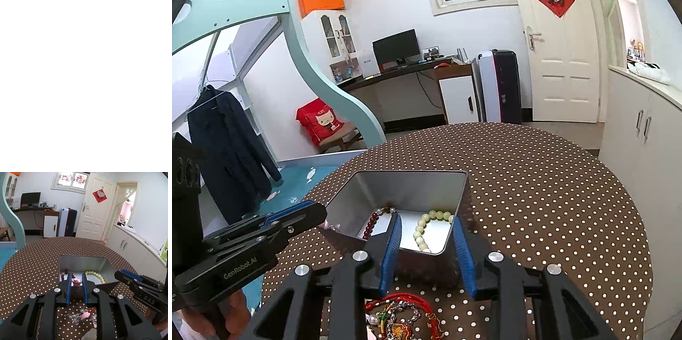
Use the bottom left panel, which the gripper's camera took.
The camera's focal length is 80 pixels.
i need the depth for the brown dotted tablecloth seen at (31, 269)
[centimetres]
around 20.8 centimetres
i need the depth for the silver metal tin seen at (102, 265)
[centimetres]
around 25.4 centimetres
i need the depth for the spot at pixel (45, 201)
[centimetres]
around 140.7 centimetres
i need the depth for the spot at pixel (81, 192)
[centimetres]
around 161.2 centimetres
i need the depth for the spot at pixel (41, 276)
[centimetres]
around 20.2 centimetres
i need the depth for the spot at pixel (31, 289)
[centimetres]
around 15.7 centimetres
